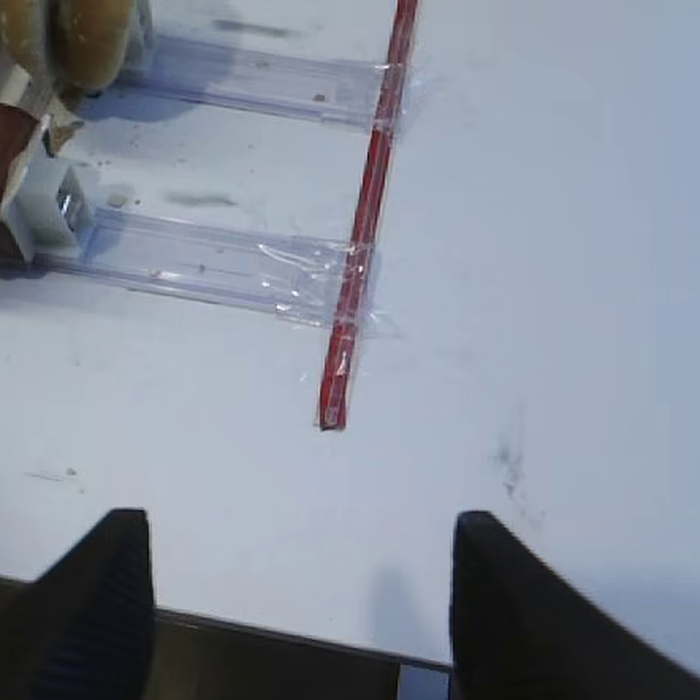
**Question:** Is the gap between the fingertips and the red strip smaller than 40 centimetres?
**Answer:** Yes.

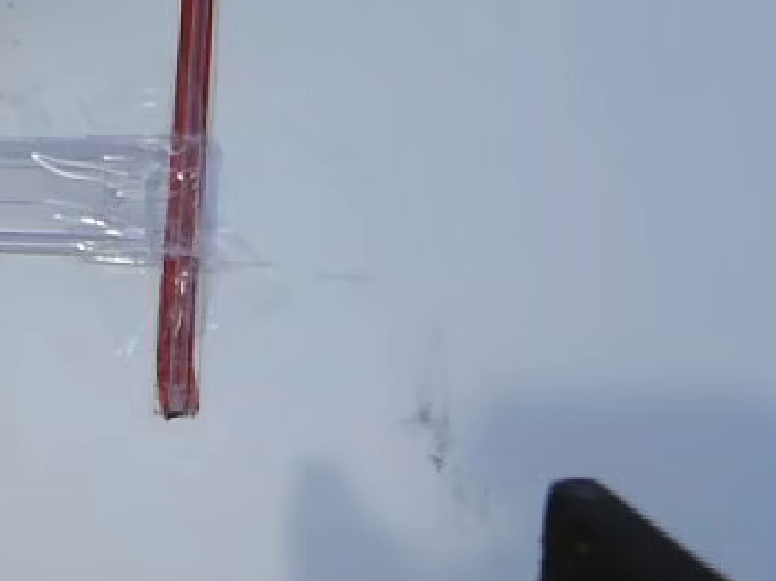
**Question:** Is the gap between the fingertips and the red strip smaller than 10 centimetres?
**Answer:** No.

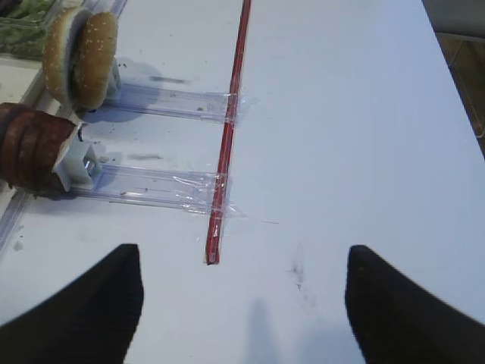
**Question:** Is the gap between the fingertips and the red strip smaller than 42 centimetres?
**Answer:** Yes.

